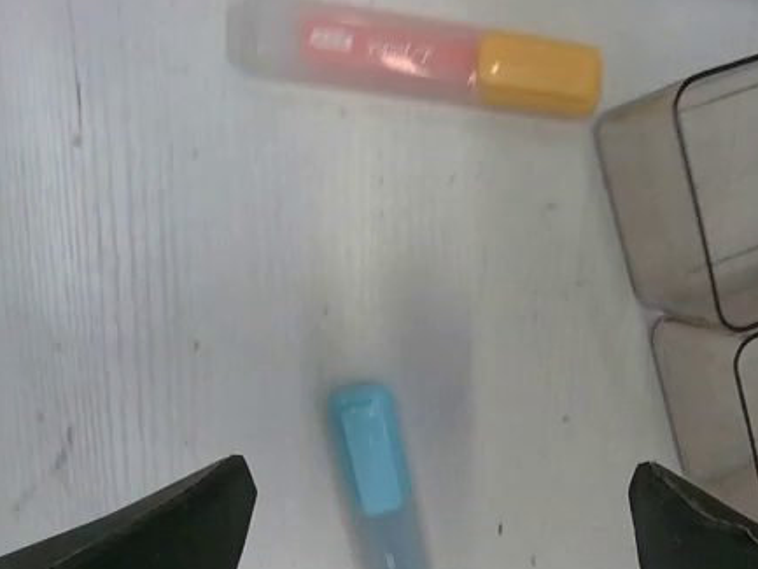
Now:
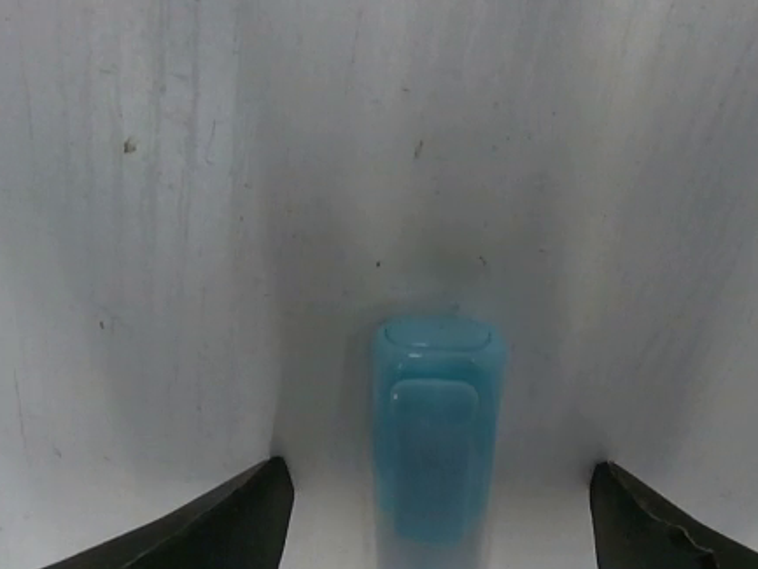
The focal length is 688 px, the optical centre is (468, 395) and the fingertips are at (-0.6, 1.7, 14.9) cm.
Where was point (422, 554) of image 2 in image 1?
[386, 524]
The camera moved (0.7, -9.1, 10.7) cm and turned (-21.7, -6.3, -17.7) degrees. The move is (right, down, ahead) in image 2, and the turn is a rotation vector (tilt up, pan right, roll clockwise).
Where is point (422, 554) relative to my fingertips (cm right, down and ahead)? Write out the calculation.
Match in image 1: (386, 524)
Lens distortion: small
With the camera's turn undone = (386, 524) rotated by (21.7, 6.3, 17.7) degrees = (467, 245)
Shift in y = 245 - 554 = -309 px
Pixels from centre = 245 - 395 = -150 px
Depth = (focal length * move down - pixels from centre * move ahead) / shift = (688 * (-9.1) - (-150) * 10.7) / (-309) = (-6260.8 - (-1605)) / (-309) = -4655.8 / (-309) = 15.1 cm
Right of the camera = (x - centre x) * depth / focal length = (422 - 468) * 15.1 / 688 = -1.0 cm
Down from the camera = (y - centre y) * depth / focal length = (554 - 395) * 15.1 / 688 = 3.5 cm
Offset = (right, down, depth) - fingertips = (-1.0, 3.5, 15.1) - (-0.6, 1.7, 14.9) = (-0.4, 1.8, 0.2) cm
Between the fingers? maybe
